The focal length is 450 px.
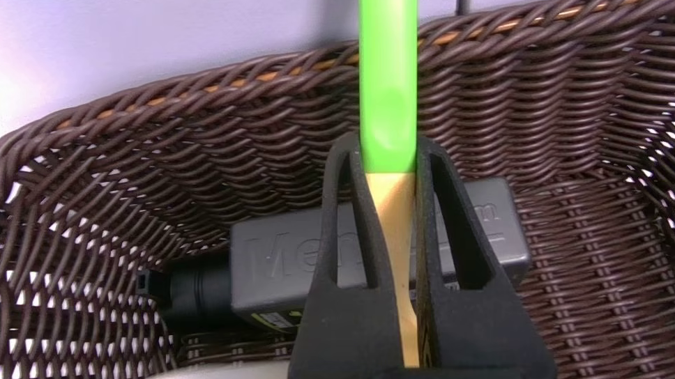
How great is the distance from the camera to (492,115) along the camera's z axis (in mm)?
183

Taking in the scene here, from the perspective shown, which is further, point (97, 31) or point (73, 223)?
point (73, 223)

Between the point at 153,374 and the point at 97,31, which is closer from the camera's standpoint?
the point at 97,31

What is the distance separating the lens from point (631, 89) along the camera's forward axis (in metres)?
0.180

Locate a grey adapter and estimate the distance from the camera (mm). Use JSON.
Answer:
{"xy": [270, 263], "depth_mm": 159}

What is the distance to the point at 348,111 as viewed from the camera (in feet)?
0.568

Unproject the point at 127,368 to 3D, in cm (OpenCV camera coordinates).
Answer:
(-8.7, 7.5, 19.4)

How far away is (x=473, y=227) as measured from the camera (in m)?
0.094

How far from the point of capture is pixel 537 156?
20.8 centimetres

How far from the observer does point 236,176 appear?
0.197 metres

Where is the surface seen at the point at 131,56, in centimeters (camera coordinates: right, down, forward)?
(-7.5, -4.9, 16.3)

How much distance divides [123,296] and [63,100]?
0.086m

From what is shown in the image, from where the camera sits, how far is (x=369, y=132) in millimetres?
116

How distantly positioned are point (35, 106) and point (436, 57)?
0.161 m

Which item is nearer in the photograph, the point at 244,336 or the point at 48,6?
the point at 48,6

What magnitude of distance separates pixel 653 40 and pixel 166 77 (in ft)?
0.603

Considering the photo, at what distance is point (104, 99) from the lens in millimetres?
170

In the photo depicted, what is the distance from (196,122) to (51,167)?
0.057 metres
